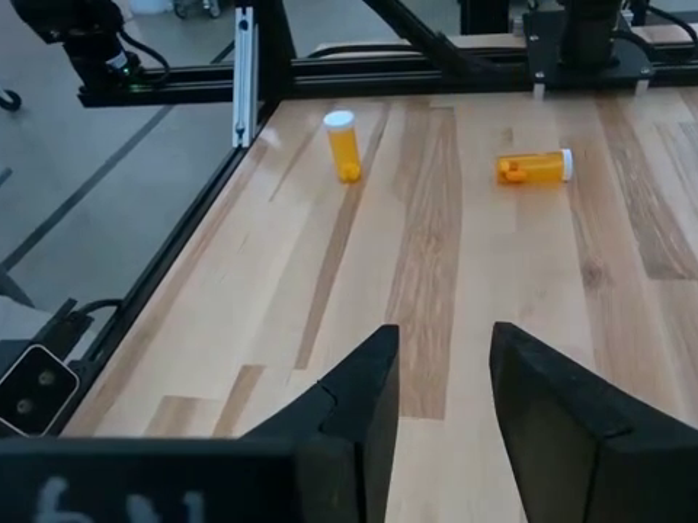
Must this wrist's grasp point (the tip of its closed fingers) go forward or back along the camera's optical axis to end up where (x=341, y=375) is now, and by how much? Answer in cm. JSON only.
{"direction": "back", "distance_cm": 3.0}

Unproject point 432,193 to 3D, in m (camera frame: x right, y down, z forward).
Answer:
(0.076, -0.060, 0.416)

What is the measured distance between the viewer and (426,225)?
386 mm

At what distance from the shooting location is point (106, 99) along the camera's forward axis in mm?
673

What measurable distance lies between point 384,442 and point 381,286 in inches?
10.62

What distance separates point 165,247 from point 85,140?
2.47 m

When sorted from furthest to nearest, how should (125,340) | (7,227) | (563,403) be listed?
1. (7,227)
2. (125,340)
3. (563,403)

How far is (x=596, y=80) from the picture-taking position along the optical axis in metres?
0.48

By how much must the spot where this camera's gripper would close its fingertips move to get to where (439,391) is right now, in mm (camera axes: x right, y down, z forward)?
(32, 59, 169)

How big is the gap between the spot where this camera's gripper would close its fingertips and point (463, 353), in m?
0.20

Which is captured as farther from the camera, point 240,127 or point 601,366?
point 240,127

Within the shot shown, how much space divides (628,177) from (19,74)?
13.322ft

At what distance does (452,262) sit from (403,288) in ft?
0.15

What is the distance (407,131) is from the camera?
1.647 feet

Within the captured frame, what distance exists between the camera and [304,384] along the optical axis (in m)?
0.30

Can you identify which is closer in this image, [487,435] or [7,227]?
[487,435]

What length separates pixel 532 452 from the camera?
2.96 inches

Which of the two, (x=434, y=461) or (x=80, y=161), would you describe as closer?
(x=434, y=461)

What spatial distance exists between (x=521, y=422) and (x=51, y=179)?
2.62m

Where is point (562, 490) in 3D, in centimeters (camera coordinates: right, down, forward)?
(3.1, 3.3, 6.4)

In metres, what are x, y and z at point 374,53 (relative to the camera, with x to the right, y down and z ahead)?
(0.035, -0.278, 0.625)

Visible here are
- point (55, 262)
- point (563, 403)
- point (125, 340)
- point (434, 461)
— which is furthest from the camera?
point (55, 262)

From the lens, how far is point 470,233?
0.37m

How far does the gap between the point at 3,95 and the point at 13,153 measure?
2.152 ft

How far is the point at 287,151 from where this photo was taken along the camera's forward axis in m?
0.51

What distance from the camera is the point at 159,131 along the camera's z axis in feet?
8.07

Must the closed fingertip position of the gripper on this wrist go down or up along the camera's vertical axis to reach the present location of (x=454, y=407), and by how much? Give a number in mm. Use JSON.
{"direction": "down", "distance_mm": 66}
